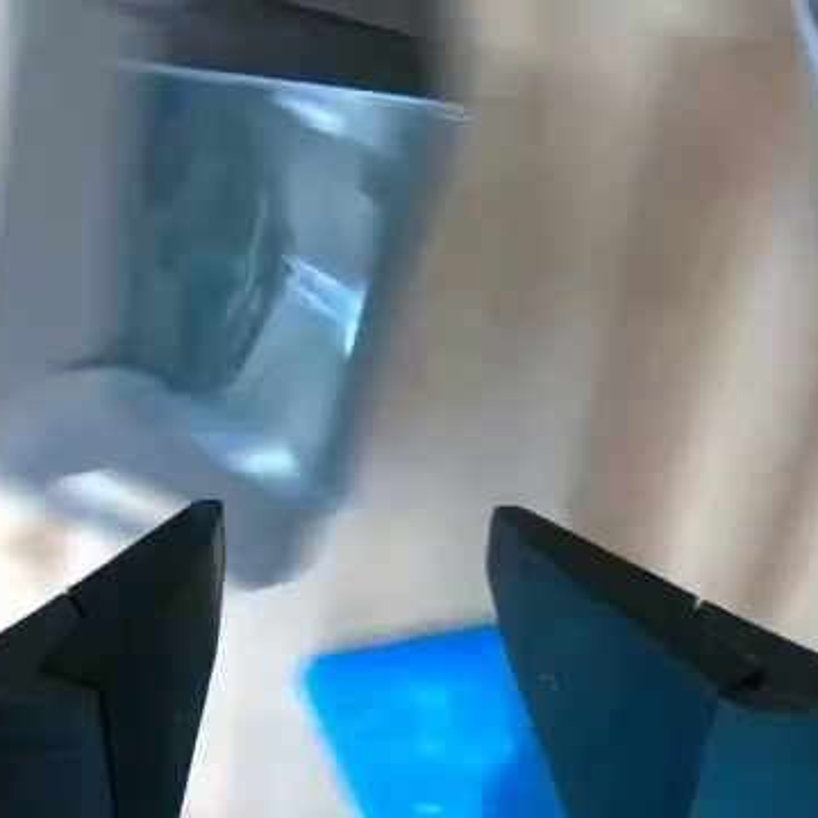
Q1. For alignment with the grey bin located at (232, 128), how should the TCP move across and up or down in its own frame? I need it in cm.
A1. left 3.9; up 6.3

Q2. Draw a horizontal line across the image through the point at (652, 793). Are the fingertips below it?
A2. no

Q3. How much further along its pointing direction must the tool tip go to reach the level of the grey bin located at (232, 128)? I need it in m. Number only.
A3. 0.207

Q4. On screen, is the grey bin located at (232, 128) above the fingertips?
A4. yes

